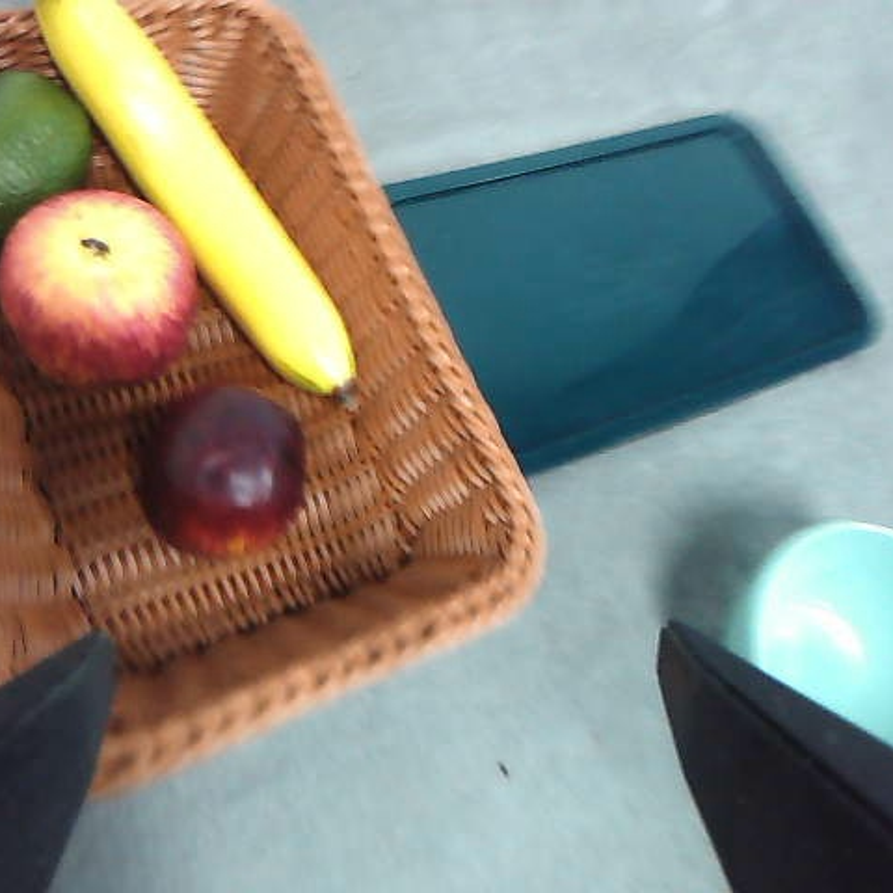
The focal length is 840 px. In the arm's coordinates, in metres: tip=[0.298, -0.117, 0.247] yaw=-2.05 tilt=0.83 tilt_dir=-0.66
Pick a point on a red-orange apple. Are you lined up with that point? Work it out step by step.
Red-orange apple: pixel (99, 283)
Where the gripper would land if lowered straight down: (278, 782)
Gap right in the picture ≈ -0.077 m
Gap up in the picture ≈ 0.150 m
Picture right, in the arm's axes = (cos(yaw), sin(yaw)) = (cos(-2.05), sin(-2.05)) = (-0.461, -0.887)
Picture up, in the arm's axes = (-sin(yaw), cos(yaw)) = (0.887, -0.461)
Move = gap right × picture right + gap up × picture up = -0.077 × (-0.461, -0.887) + 0.150 × (0.887, -0.461) = (0.169, -0.001) m
New position = tip + move = (0.298, -0.117) + (0.169, -0.001) = (0.467, -0.118) m
Length of the move = √(0.169² + (-0.001)²) = 0.169 m
Lined up (within 0.02 m)? 0.169 ≥ 0.02, so no
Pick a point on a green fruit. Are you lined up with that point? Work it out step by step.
Green fruit: pixel (0, 157)
Where the gripper would land if lowered straight down: (278, 782)
Gap right in the picture ≈ -0.120 m
Gap up in the picture ≈ 0.206 m
Picture right, in the arm's axes = (cos(yaw), sin(yaw)) = (cos(-2.05), sin(-2.05)) = (-0.461, -0.887)
Picture up, in the arm's axes = (-sin(yaw), cos(yaw)) = (0.887, -0.461)
Move = gap right × picture right + gap up × picture up = -0.120 × (-0.461, -0.887) + 0.206 × (0.887, -0.461) = (0.238, 0.011) m
New position = tip + move = (0.298, -0.117) + (0.238, 0.011) = (0.536, -0.106) m
Length of the move = √(0.238² + 0.011²) = 0.238 m
Lined up (within 0.02 m)? 0.238 ≥ 0.02, so no
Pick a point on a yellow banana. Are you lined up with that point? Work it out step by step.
Yellow banana: pixel (199, 186)
Where the gripper would land if lowered straight down: (278, 782)
Gap right in the picture ≈ -0.049 m
Gap up in the picture ≈ 0.214 m
Picture right, in the arm's axes = (cos(yaw), sin(yaw)) = (cos(-2.05), sin(-2.05)) = (-0.461, -0.887)
Picture up, in the arm's axes = (-sin(yaw), cos(yaw)) = (0.887, -0.461)
Move = gap right × picture right + gap up × picture up = -0.049 × (-0.461, -0.887) + 0.214 × (0.887, -0.461) = (0.212, -0.055) m
New position = tip + move = (0.298, -0.117) + (0.212, -0.055) = (0.510, -0.172) m
Length of the move = √(0.212² + (-0.055)²) = 0.219 m
Lined up (within 0.02 m)? 0.219 ≥ 0.02, so no
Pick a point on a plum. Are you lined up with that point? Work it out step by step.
Plum: pixel (224, 471)
Where the gripper would land if lowered straight down: (278, 782)
Gap right in the picture ≈ -0.030 m
Gap up in the picture ≈ 0.090 m
Picture right, in the arm's axes = (cos(yaw), sin(yaw)) = (cos(-2.05), sin(-2.05)) = (-0.461, -0.887)
Picture up, in the arm's axes = (-sin(yaw), cos(yaw)) = (0.887, -0.461)
Move = gap right × picture right + gap up × picture up = -0.030 × (-0.461, -0.887) + 0.090 × (0.887, -0.461) = (0.094, -0.015) m
New position = tip + move = (0.298, -0.117) + (0.094, -0.015) = (0.392, -0.132) m
Length of the move = √(0.094² + (-0.015)²) = 0.095 m
Lined up (within 0.02 m)? 0.095 ≥ 0.02, so no
